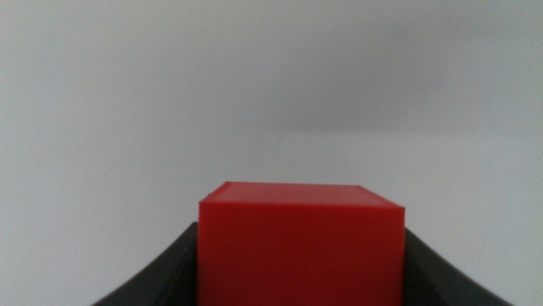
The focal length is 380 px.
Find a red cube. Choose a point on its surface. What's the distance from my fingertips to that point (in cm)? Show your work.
Where the fingertips would meet: at (293, 254), depth ~ 11.9 cm
Red cube: at (300, 241), depth ~ 9.7 cm
Forward = object depth - fingertip depth = 9.7 - 11.9 = -2.2 cm
Right of the fingertips ~ 0.1 cm
Down from the fingertips ~ -0.9 cm
Straight-line distance = sqrt(forward**2 + right**2 + down**2) = sqrt((-2.2)**2 + 0.1**2 + (-0.9)**2) = 2.4 cm
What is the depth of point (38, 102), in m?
0.209
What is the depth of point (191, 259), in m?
0.095
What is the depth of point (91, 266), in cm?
21.3
